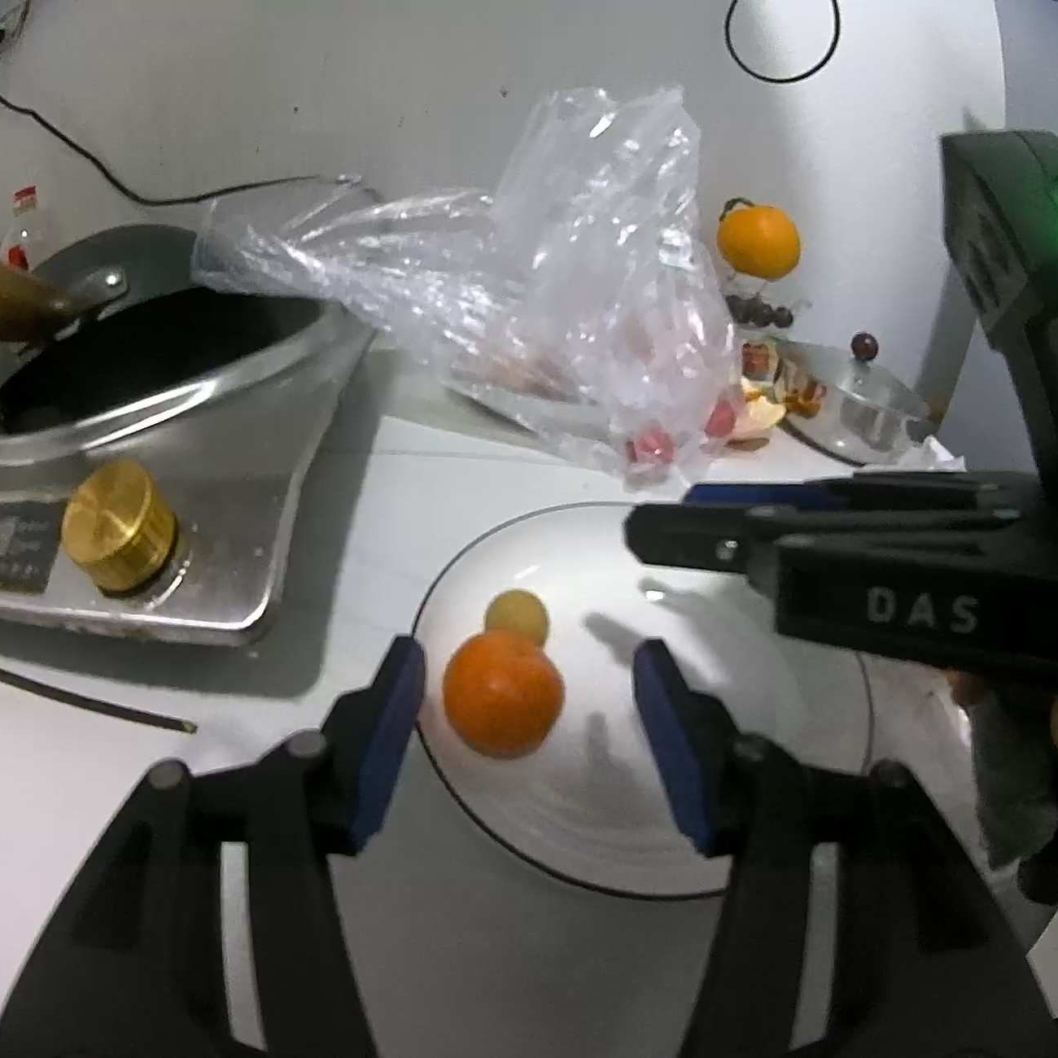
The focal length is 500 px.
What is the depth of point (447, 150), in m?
0.421
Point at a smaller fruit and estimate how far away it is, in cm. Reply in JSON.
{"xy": [518, 617], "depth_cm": 18.3}
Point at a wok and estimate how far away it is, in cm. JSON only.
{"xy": [146, 350], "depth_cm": 21.5}
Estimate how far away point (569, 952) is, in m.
0.108
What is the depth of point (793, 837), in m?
0.051
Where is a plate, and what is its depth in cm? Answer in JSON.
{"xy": [637, 814], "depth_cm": 14.2}
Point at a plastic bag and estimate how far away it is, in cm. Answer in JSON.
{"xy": [568, 325], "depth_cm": 28.4}
